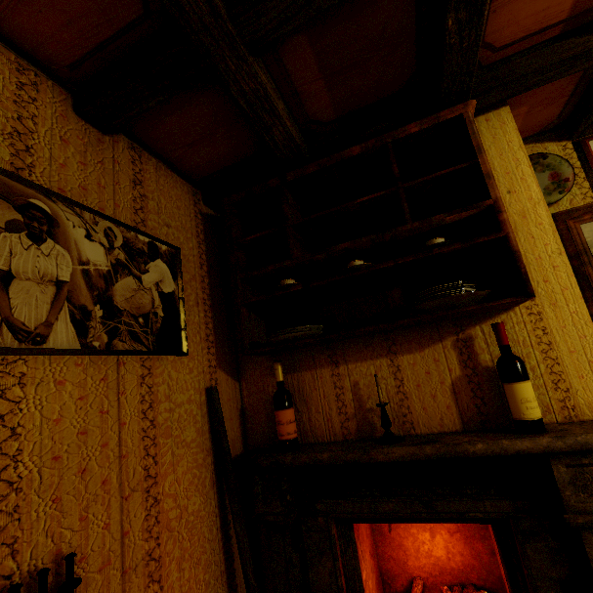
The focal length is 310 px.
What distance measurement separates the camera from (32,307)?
0.99 meters

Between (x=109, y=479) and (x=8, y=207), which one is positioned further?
(x=109, y=479)

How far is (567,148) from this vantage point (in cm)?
206

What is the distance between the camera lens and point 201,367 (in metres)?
1.68

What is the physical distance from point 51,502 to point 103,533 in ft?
0.74

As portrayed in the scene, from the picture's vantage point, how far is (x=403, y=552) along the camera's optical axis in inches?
75.9

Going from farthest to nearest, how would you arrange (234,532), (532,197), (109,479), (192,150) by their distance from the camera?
1. (192,150)
2. (532,197)
3. (234,532)
4. (109,479)

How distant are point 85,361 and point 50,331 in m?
0.16

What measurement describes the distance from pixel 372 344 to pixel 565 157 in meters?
1.79

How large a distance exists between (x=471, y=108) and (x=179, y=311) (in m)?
1.71

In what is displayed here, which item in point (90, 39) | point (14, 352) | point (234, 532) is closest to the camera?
point (14, 352)

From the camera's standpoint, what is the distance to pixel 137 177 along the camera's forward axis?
157 cm

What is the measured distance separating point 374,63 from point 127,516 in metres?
2.12

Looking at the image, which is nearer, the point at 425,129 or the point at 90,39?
the point at 90,39

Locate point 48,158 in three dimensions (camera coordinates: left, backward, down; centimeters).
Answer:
(92, -116, -51)

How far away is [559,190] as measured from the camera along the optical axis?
2.01 m

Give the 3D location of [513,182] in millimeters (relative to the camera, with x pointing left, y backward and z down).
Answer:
(-1115, -1628, -587)

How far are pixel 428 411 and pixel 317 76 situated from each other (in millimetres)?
1702

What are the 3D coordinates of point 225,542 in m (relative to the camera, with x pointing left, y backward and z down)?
(0.36, -1.53, 1.22)

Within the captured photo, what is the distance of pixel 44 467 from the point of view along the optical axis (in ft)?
3.00

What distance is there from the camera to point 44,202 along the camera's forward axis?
110 centimetres

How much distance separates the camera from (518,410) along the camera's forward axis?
1323 mm

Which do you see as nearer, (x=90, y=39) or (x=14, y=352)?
(x=14, y=352)
